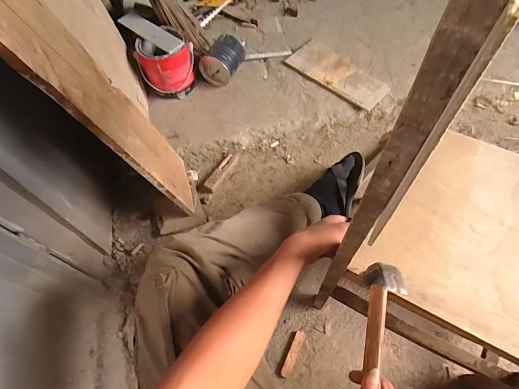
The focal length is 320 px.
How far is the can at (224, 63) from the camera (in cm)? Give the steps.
Edge pixels: (237, 38), (206, 81)
True size ≈ 17.4 cm
Apparent size = √((237 − 206)² + (81 − 38)²) = 53 px
Depth = focal length × true size ÷ apparent size = 320 × 17.4 ÷ 53 = 105.1 cm
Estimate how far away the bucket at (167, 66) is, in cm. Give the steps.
Edge pixels: (163, 25), (163, 96)
True size ≈ 22.0 cm
Apparent size = 96 − 25 = 71 px
Depth = focal length × true size ÷ apparent size = 320 × 22.0 ÷ 71 = 99.2 cm
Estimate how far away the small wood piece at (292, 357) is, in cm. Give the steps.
Edge pixels: (302, 330), (283, 377)
True size ≈ 11.2 cm
Apparent size = √((302 − 283)² + (377 − 330)²) = 51 px
Depth = focal length × true size ÷ apparent size = 320 × 11.2 ÷ 51 = 70.3 cm
